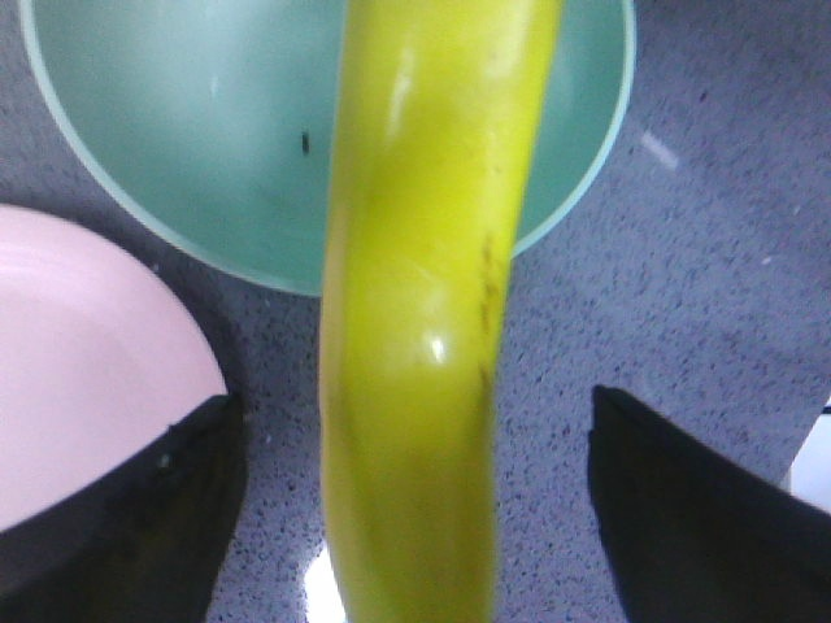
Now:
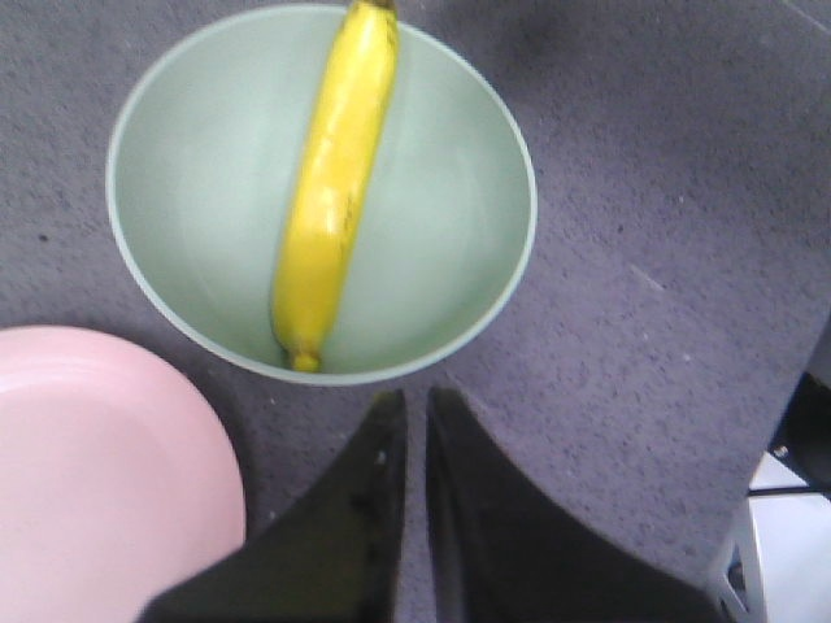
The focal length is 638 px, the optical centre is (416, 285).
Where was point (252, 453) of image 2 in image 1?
[243, 366]
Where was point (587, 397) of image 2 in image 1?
[646, 306]
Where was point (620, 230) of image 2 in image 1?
[701, 98]
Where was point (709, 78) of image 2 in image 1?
out of view
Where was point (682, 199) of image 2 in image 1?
[780, 60]
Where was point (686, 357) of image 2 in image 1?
[766, 260]
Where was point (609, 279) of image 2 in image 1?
[683, 161]
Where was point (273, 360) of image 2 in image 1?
[267, 257]
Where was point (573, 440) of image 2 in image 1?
[626, 357]
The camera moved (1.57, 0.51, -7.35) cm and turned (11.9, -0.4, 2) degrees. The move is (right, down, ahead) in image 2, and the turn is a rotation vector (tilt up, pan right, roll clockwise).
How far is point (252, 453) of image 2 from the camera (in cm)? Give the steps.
Same point in image 1: (243, 366)
Lens distortion: small
Without the rotation = (243, 366) rotated by (-11.9, 0.4, -2) degrees = (245, 512)
Parallax in y = 512 - 453 = 59 px
Pixels from centre = 512 - 285 = 227 px
Depth = (focal length * move down - pixels from centre * move ahead) / parallax = (638 * 0.51 - 227 * (-7.35)) / 59 = (325.38 - (-1668.45)) / 59 = 1993.83 / 59 = 33.8 cm
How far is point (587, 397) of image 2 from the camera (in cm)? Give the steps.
Same point in image 1: (646, 306)
Lens distortion: small
Without the rotation = (646, 306) rotated by (-11.9, 0.4, -2) degrees = (661, 433)
Parallax in x = 661 - 587 = 74 px
Pixels from centre = 661 - 416 = 245 px
Depth = (focal length * move right - pixels from centre * move ahead) / parallax = (638 * 1.57 - 245 * (-7.35)) / 74 = (1001.66 - (-1800.75)) / 74 = 2802.41 / 74 = 37.9 cm
